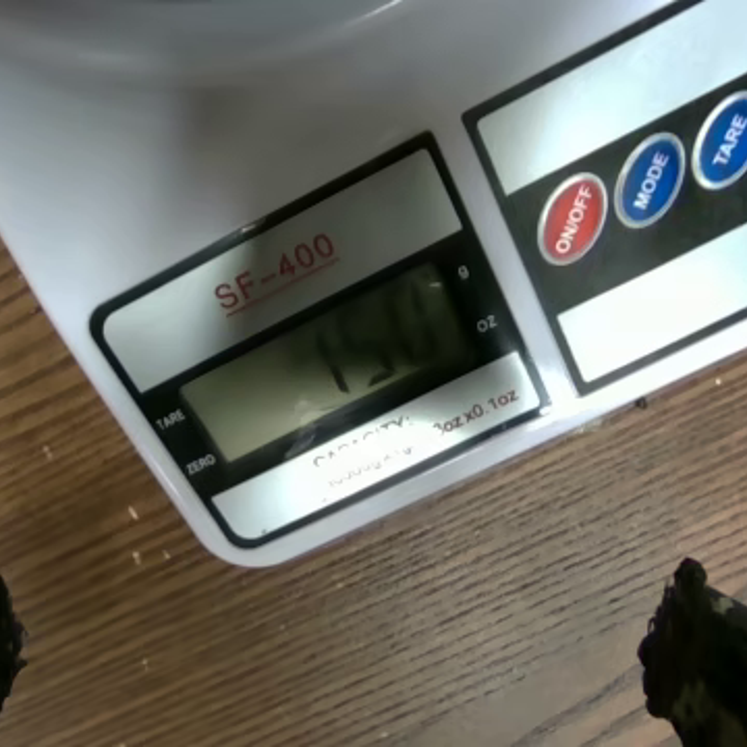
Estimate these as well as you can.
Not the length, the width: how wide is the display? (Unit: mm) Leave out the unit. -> 17
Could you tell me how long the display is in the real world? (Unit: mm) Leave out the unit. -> 51
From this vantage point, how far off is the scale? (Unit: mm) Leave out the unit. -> 115
